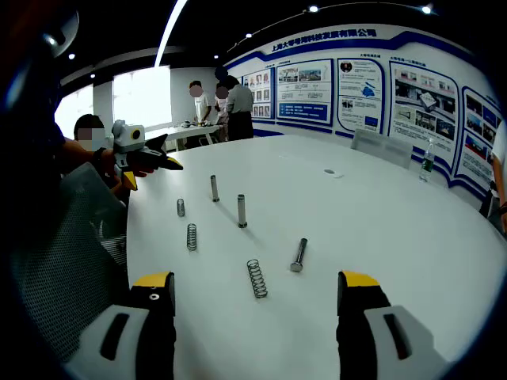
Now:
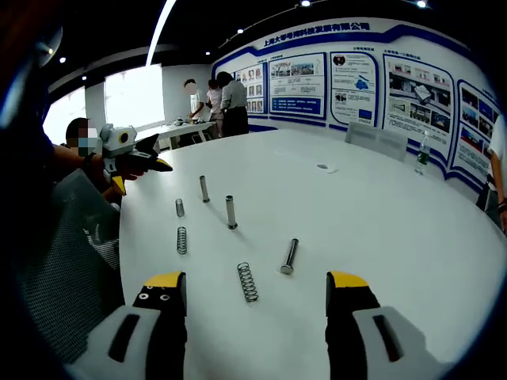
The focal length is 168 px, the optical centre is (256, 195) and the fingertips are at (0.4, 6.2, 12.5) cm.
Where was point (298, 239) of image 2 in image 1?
[307, 239]
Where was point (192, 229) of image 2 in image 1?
[200, 226]
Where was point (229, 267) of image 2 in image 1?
[238, 265]
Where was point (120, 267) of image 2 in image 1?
[127, 263]
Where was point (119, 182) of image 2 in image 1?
[130, 177]
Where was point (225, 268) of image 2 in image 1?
[234, 266]
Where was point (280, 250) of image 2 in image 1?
[288, 249]
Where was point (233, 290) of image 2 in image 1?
[242, 286]
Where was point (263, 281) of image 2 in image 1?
[272, 278]
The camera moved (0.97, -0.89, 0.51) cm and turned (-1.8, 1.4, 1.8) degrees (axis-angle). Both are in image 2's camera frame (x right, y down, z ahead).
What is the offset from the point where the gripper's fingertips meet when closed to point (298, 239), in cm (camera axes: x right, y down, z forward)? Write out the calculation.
Match in image 1: (307, 239)
Lens distortion: small
Corrected for the turn = (307, 239) rotated by (1.8, -1.4, -1.8) degrees = (303, 232)
Parallax in y = 232 - 239 = -7 px, too small to triangulate
Depth by eye ~ 24.9 cm
Right of the camera ~ 6.6 cm
Down from the camera ~ 6.8 cm
Offset = (right, down, depth) - fingertips = (6.6, 6.8, 24.9) - (0.4, 6.2, 12.5) = (6.2, 0.6, 12.4) cm
Is that point where the fingertips would close? no
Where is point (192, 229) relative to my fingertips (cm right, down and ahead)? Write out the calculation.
Match in image 1: (200, 226)
Lens distortion: small
Corrected for the turn = (200, 226) rotated by (1.8, -1.4, -1.8) degrees = (197, 223)
Parallax in y = 223 - 229 = -6 px, too small to triangulate
Depth by eye ~ 27.5 cm
Right of the camera ~ -11.3 cm
Down from the camera ~ 5.9 cm
Offset = (right, down, depth) - fingertips = (-11.3, 5.9, 27.5) - (0.4, 6.2, 12.5) = (-11.7, -0.3, 15.0) cm
Is that point where the fingertips would close? no
